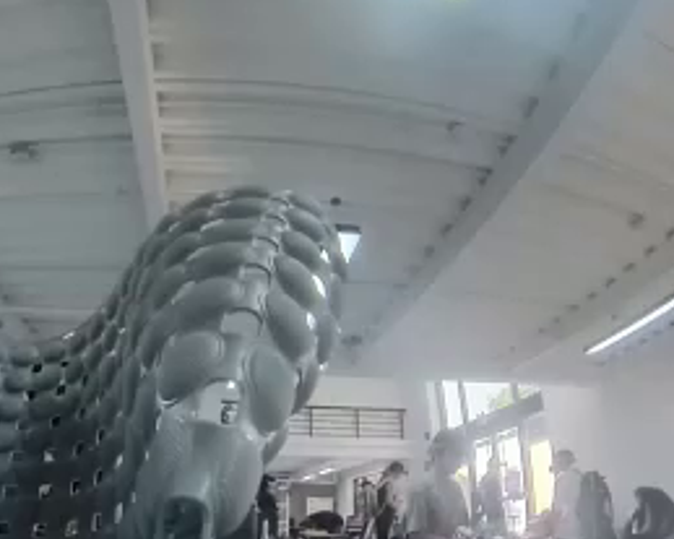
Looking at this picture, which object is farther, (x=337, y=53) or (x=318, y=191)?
(x=318, y=191)

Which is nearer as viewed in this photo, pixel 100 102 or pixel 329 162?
pixel 100 102

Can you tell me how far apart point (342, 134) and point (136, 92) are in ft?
2.942

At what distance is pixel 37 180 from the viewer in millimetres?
1596

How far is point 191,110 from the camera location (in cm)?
158.2

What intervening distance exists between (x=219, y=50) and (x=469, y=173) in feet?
4.333

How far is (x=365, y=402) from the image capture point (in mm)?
3415

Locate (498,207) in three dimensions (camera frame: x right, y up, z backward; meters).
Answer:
(0.807, 0.318, -2.088)

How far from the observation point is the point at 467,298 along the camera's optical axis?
2980 millimetres

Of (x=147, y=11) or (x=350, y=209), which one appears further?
(x=350, y=209)

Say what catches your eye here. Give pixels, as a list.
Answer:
- mat [186,360]

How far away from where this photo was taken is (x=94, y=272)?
7.254 ft

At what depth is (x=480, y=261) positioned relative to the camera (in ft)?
8.644

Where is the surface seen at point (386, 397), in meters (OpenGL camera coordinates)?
(0.473, -1.098, -3.493)

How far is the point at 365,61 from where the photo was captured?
5.148ft

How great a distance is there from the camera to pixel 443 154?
2.006 meters

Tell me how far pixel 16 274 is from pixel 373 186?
91.36 inches

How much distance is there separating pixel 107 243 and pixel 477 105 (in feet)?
6.614
